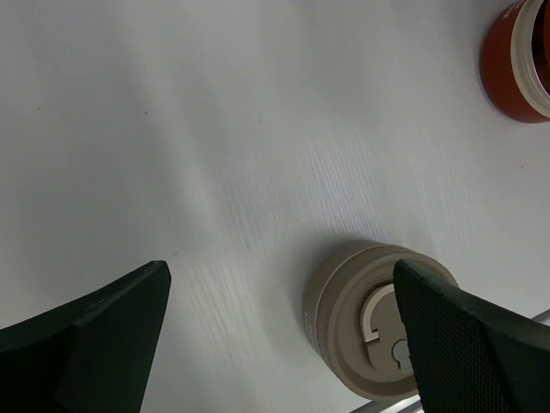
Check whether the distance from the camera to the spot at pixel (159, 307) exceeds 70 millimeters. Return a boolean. True
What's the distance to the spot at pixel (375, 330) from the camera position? 27.8 centimeters or so.
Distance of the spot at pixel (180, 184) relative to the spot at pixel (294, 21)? Looks like 15.8 centimeters.
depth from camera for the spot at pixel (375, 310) 27.7 centimeters.
